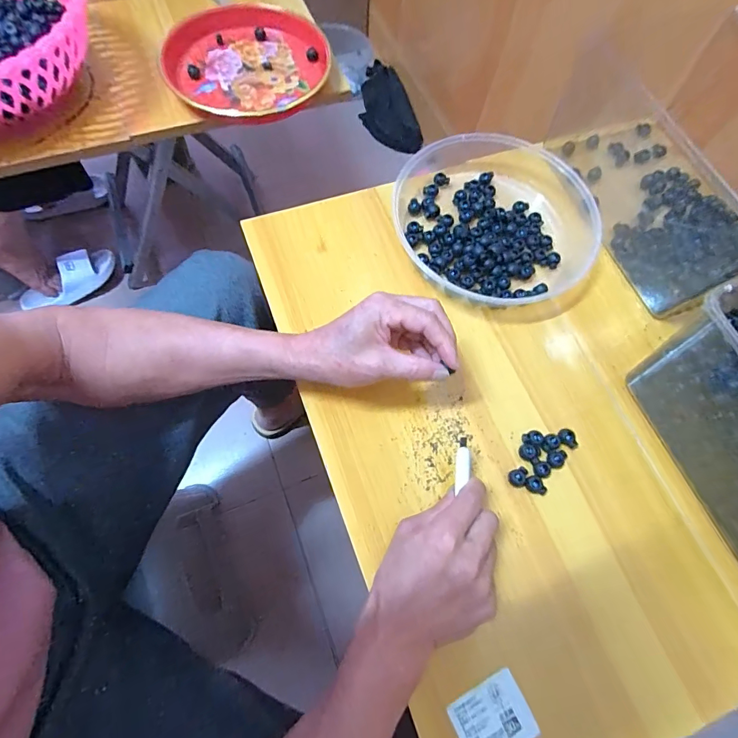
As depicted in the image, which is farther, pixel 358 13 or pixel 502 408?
pixel 358 13

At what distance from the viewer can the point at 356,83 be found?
1.323 m

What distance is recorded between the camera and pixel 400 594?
0.307 meters

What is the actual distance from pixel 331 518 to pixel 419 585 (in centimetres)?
56.9

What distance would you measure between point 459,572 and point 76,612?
368mm

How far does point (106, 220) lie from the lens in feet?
3.686

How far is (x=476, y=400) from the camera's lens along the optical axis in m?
0.421

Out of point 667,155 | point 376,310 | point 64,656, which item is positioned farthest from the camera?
point 667,155

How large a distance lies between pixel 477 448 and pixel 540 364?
0.117 meters

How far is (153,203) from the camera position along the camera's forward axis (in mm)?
844

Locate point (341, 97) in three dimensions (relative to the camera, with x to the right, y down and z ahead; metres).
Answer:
(-0.038, -0.375, 0.572)

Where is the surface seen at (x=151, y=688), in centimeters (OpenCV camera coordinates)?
(-21.5, 31.5, 40.9)

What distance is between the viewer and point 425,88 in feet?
4.289

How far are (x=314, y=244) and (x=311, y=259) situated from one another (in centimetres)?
1.7

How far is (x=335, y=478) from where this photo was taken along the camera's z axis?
402 millimetres

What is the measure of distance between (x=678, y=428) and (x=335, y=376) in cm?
32.0

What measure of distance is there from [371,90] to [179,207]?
0.823 meters

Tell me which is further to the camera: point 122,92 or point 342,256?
point 122,92

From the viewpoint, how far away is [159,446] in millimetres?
440

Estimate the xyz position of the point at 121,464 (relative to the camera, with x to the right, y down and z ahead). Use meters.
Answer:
(-0.256, 0.099, 0.429)

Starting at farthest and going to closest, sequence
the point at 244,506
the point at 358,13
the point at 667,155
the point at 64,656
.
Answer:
1. the point at 358,13
2. the point at 244,506
3. the point at 667,155
4. the point at 64,656

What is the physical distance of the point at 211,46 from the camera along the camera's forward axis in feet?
1.930

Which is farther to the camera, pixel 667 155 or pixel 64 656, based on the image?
pixel 667 155
